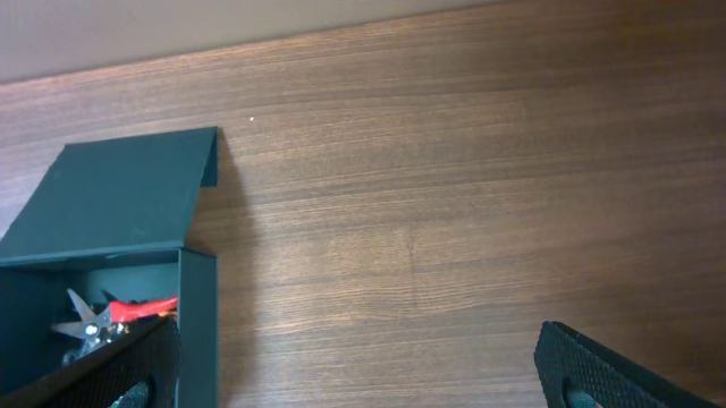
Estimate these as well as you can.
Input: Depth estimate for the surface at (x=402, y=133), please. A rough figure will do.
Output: 0.46 meters
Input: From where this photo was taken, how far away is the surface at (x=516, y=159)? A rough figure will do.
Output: 0.44 meters
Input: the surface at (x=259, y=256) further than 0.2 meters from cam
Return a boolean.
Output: true
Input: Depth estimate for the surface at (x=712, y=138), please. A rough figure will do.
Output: 0.44 meters
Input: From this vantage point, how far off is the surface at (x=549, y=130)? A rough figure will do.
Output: 0.45 meters
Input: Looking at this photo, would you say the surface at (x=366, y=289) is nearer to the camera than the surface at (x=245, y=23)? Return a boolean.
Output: true
